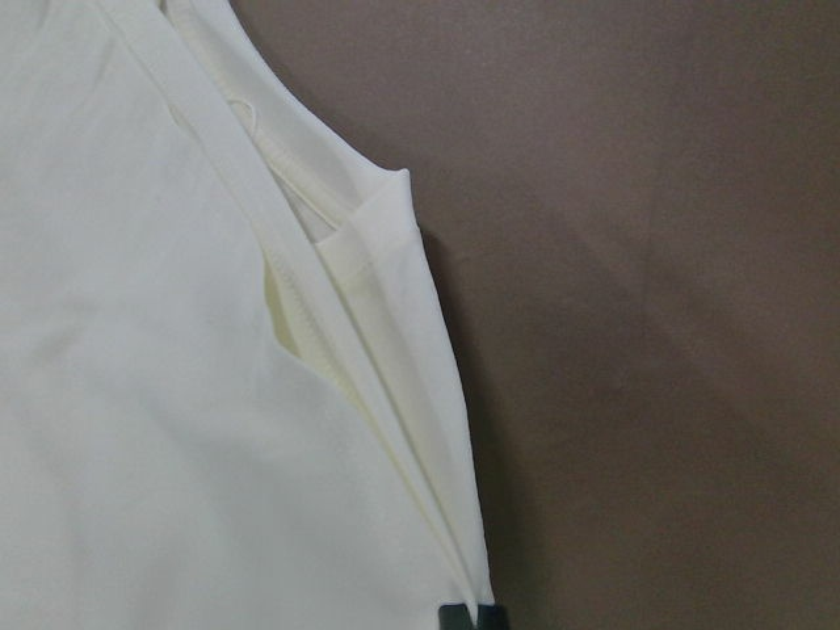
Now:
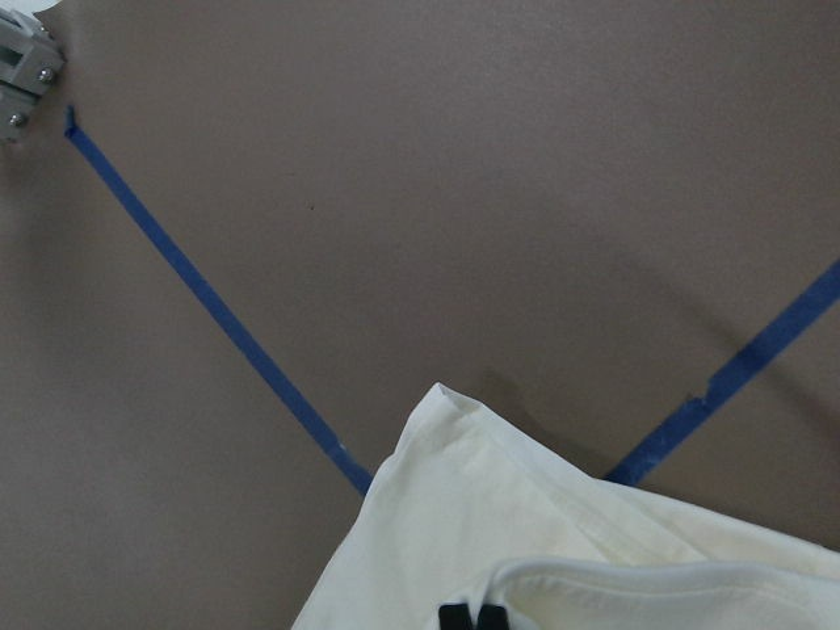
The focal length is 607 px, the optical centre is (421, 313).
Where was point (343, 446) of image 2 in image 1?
out of view
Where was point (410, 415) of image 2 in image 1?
out of view
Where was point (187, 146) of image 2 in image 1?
out of view
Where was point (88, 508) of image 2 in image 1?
out of view
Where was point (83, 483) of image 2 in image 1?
out of view
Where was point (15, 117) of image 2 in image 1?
out of view
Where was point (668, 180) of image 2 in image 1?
out of view
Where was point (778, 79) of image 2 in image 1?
out of view
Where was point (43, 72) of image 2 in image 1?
out of view
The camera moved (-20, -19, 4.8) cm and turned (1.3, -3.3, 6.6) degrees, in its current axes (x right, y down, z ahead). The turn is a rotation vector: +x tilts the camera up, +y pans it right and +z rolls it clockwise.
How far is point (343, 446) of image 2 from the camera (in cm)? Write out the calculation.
In image 1: out of view, so can't triangulate
Estimated depth ≈ 28.8 cm
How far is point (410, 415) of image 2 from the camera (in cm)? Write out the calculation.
In image 1: out of view, so can't triangulate
Estimated depth ≈ 27.6 cm
